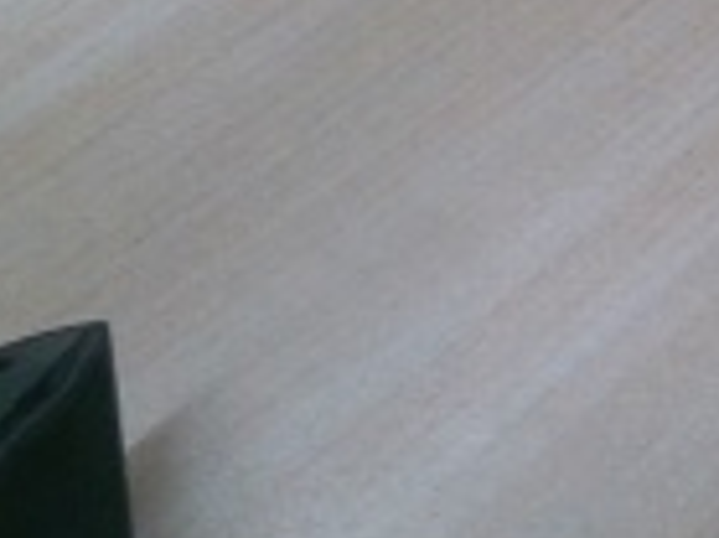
1. What is the distance between the camera and point x=106, y=64? No need to be exact.
Approx. 13 centimeters
2. What's the distance to point x=173, y=214 from the camera position? No need to be exact.
Approx. 12 centimeters
3. Find the depth of point x=664, y=457. No need to be exact.
Approx. 11 centimeters
4. Point x=690, y=199 and point x=173, y=214: distance? No need to be exact.
Approx. 6 centimeters
5. Guess how far point x=690, y=199 is from the lens. No need to be exact.
Approx. 12 centimeters
6. Determine whether point x=338, y=64 is positioned at a distance of less than 20 centimeters from the camera. Answer yes or no.
Yes
7. Camera distance of point x=400, y=250? No need to be exact.
Approx. 12 centimeters
